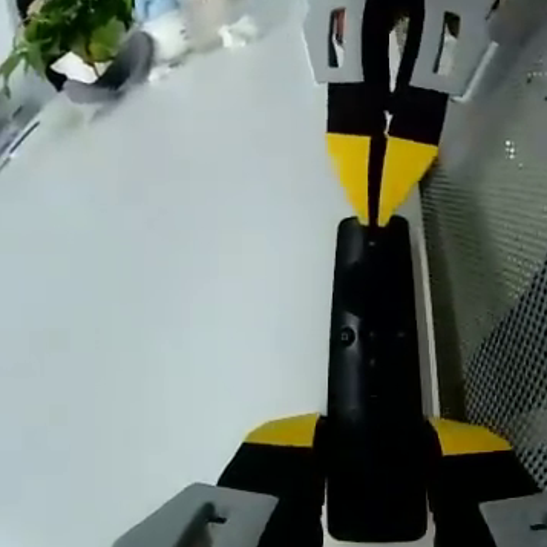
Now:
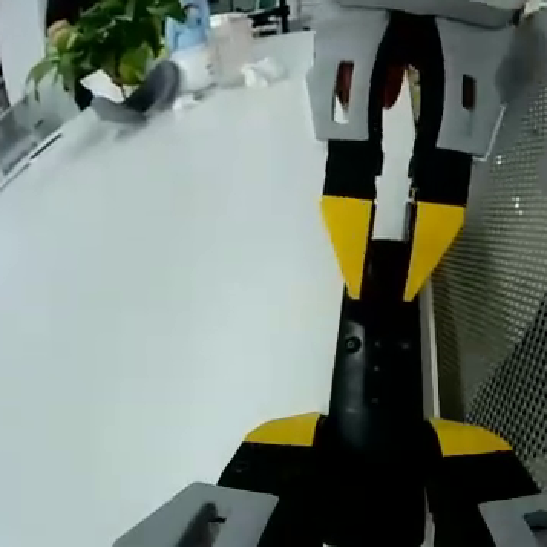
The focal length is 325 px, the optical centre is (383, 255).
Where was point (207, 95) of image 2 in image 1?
[184, 62]
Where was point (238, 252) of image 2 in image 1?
[224, 233]
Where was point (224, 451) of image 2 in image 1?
[230, 450]
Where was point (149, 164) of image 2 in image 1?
[128, 144]
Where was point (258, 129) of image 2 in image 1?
[238, 93]
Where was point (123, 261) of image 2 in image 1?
[109, 254]
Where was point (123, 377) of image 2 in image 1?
[123, 381]
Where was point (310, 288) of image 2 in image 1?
[302, 269]
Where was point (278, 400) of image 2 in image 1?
[278, 394]
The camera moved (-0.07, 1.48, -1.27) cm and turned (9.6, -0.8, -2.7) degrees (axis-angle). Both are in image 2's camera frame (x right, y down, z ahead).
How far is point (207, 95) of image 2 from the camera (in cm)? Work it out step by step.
Same point in image 1: (184, 62)
Lens distortion: too large to triangulate
Depth by eye ≈ 46.2 cm
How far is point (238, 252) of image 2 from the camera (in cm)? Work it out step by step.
Same point in image 1: (224, 233)
Lens distortion: too large to triangulate
Depth by eye ≈ 19.6 cm
